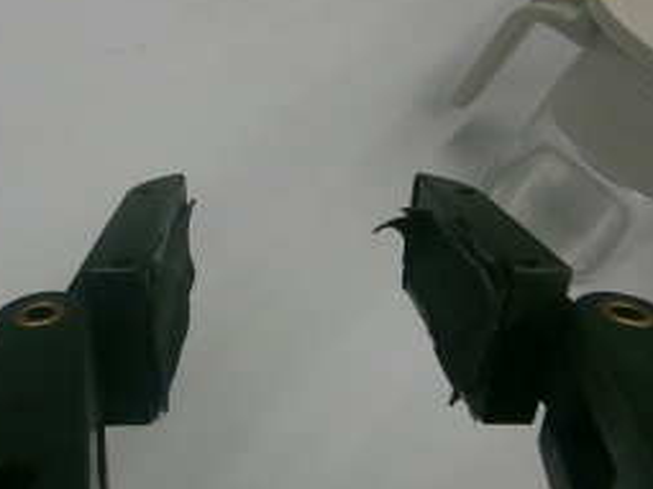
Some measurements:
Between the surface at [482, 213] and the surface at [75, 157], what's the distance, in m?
That's roughly 0.221 m.

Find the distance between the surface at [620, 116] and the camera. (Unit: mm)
About 210 mm.

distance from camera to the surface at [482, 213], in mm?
Roughly 95 mm from the viewpoint.

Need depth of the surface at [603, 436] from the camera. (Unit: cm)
The depth is 6.6 cm.

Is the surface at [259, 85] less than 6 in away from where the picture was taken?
no

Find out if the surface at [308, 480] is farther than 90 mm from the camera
yes

